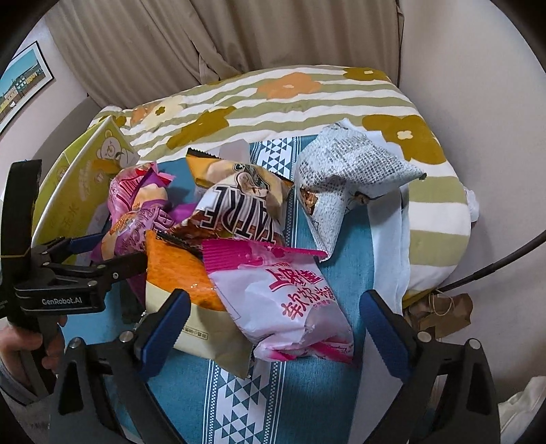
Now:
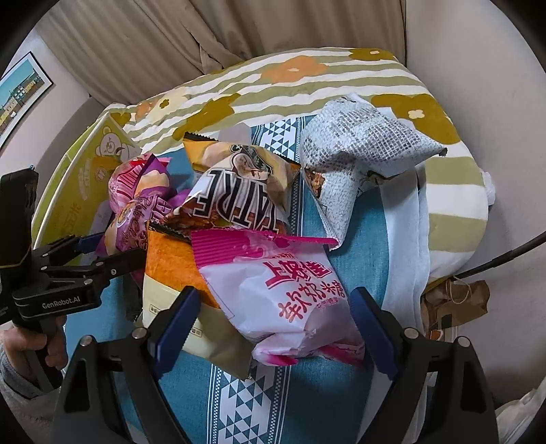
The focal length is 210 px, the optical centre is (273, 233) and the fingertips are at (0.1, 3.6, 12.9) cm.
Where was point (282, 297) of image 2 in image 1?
[285, 298]
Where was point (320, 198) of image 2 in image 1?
[313, 215]
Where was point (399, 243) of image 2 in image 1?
[383, 255]
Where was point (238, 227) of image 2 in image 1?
[240, 238]
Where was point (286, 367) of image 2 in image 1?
[281, 366]
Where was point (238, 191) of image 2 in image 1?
[241, 206]
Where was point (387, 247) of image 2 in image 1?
[372, 259]
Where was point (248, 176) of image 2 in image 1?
[250, 192]
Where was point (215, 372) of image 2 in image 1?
[212, 373]
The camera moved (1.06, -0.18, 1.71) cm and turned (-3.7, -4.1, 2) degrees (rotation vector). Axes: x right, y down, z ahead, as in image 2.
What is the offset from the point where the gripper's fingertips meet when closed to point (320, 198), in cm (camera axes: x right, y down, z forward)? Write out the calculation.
Match in image 1: (313, 215)
Lens distortion: small
Corrected for the turn = (313, 215) rotated by (3.7, 4.1, -2) degrees = (328, 199)
Shift in x = 328 - 320 = 8 px, too small to triangulate
Depth by eye ≈ 13.8 cm
Right of the camera = (x - centre x) · depth / focal length = (320 - 273) · 13.8 / 210 = 3.1 cm
Down from the camera = (y - centre y) · depth / focal length = (198 - 233) · 13.8 / 210 = -2.3 cm
From the fingertips = (right, down, depth) - fingertips = (3.1, -2.3, 13.8) - (0.1, 3.6, 12.9) = (3.0, -5.9, 0.9) cm
Is that point where the fingertips would close? no
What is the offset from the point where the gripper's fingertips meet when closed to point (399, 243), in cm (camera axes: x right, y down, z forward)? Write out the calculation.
Match in image 1: (383, 255)
Lens distortion: too large to triangulate
Depth by eye ≈ 12.8 cm
Right of the camera ≈ 8.8 cm
Down from the camera ≈ 0.7 cm
From the fingertips = (right, down, depth) - fingertips = (8.8, 0.7, 12.8) - (0.1, 3.6, 12.9) = (8.7, -2.9, -0.1) cm
Is that point where the fingertips would close? no
